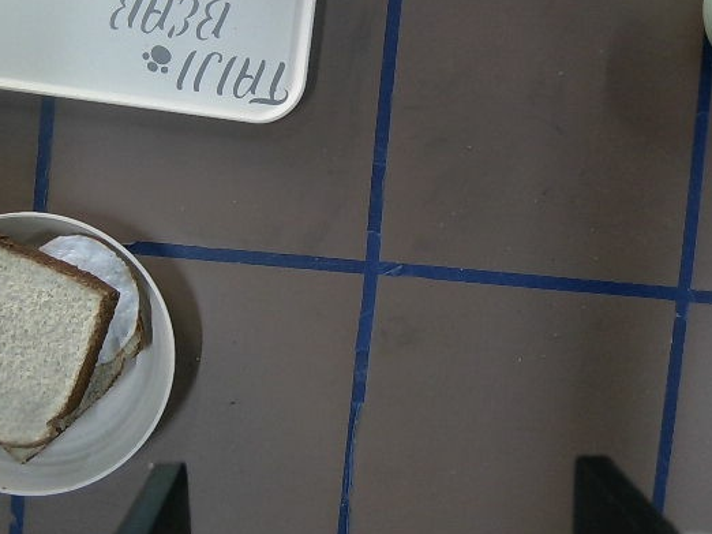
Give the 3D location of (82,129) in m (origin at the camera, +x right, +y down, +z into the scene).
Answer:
(-0.198, -0.100, 0.450)

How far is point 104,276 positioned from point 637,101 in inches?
16.04

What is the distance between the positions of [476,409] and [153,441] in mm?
243

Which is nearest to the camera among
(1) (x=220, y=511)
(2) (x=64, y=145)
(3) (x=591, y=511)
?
(3) (x=591, y=511)

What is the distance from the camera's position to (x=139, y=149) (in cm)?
45.4

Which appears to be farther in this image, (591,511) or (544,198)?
(544,198)

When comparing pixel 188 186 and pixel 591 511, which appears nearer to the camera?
pixel 591 511

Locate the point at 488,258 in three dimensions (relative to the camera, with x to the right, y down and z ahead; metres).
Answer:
(0.099, -0.006, 0.477)

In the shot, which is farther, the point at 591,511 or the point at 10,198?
the point at 10,198

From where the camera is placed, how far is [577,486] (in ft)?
0.485

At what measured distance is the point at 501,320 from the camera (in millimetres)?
482

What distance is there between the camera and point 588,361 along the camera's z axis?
48.9 cm

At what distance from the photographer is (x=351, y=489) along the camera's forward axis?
0.484 metres

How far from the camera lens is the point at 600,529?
0.445 ft

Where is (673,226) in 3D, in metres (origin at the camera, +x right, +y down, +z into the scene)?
(0.238, -0.031, 0.485)

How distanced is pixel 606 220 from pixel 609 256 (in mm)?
27

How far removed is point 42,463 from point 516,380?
0.354 metres

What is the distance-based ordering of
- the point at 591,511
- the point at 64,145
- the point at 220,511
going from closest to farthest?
the point at 591,511
the point at 64,145
the point at 220,511

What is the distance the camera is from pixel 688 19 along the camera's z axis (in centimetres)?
47.3

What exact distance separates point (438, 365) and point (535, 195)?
145mm

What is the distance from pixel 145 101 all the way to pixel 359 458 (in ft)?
1.002

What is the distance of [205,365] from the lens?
0.470 metres

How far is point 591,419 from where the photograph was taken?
0.492 metres
